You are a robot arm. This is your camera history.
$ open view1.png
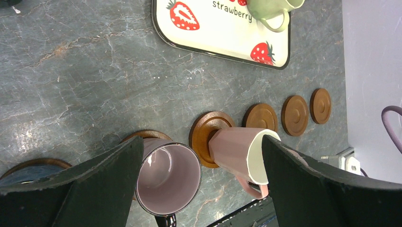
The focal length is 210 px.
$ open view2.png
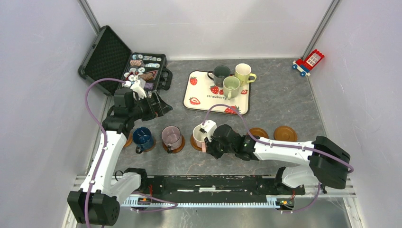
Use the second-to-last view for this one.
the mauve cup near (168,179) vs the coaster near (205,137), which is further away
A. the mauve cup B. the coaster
B
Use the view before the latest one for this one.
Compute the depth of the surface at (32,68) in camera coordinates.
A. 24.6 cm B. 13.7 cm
A
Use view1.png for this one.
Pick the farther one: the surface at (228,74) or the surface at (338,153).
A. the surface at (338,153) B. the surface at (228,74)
A
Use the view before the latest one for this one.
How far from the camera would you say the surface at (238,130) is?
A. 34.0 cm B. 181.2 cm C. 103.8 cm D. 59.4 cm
A
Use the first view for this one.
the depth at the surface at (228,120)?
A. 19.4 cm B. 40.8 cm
B
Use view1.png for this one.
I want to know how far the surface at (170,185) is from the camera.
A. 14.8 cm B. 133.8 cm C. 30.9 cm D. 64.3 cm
C
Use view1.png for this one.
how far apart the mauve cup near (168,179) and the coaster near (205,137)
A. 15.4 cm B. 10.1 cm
B
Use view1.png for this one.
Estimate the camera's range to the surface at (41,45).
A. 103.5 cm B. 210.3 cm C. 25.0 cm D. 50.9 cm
C
